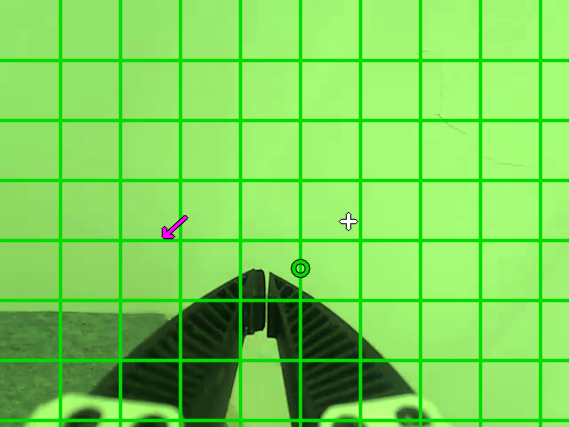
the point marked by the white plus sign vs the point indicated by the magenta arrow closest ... point marked by the white plus sign
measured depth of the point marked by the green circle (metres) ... 0.565
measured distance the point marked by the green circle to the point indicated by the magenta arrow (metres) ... 0.217
